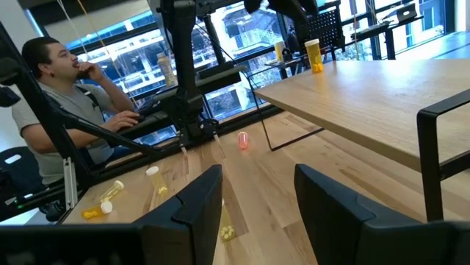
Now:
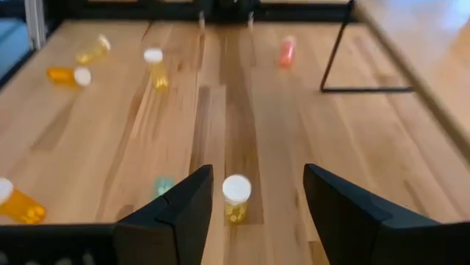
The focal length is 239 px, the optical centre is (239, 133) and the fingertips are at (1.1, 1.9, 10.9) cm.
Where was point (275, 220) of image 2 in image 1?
[256, 226]
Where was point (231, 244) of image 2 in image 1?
[229, 254]
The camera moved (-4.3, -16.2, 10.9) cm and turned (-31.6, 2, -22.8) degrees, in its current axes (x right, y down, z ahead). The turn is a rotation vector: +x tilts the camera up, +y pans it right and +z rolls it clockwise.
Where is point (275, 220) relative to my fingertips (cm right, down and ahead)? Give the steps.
Same point in image 1: (256, 226)
Lens distortion: small
Corrected for the turn = (256, 226) rotated by (31.6, -2, 22.8) degrees = (237, 90)
Disparity in y = 90 - 220 = -130 px
Pixels from centre = 90 - 133 = -43 px
Depth = (focal length · move down - pixels from centre · move ahead) / disparity = (239 · (-16.2) - (-43) · 10.9) / (-130) = (-3871.8 - (-468.7)) / (-130) = -3403.1 / (-130) = 26.2 cm
Right of the camera = (x - centre x) · depth / focal length = (275 - 239) · 26.2 / 239 = 3.9 cm
Down from the camera = (y - centre y) · depth / focal length = (220 - 133) · 26.2 / 239 = 9.5 cm
Offset = (right, down, depth) - fingertips = (3.9, 9.5, 26.2) - (1.1, 1.9, 10.9) = (2.8, 7.6, 15.3) cm
Between the fingers? no
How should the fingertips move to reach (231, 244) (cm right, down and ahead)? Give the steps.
Same point in image 1: (229, 254)
Lens distortion: small
Corrected for the turn = (229, 254) rotated by (31.6, -2, 22.8) degrees = (205, 103)
Disparity in y = 103 - 244 = -141 px
Pixels from centre = 103 - 133 = -30 px
Depth = (focal length · move down - pixels from centre · move ahead) / disparity = (239 · (-16.2) - (-30) · 10.9) / (-141) = (-3871.8 - (-327)) / (-141) = -3544.8 / (-141) = 25.1 cm
Right of the camera = (x - centre x) · depth / focal length = (231 - 239) · 25.1 / 239 = -0.8 cm
Down from the camera = (y - centre y) · depth / focal length = (244 - 133) · 25.1 / 239 = 11.7 cm
Offset = (right, down, depth) - fingertips = (-0.8, 11.7, 25.1) - (1.1, 1.9, 10.9) = (-1.9, 9.8, 14.2) cm
Between the fingers? no
